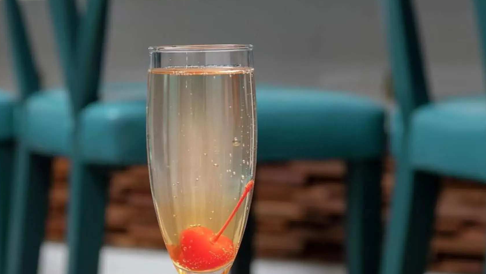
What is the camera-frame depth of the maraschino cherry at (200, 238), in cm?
102.3
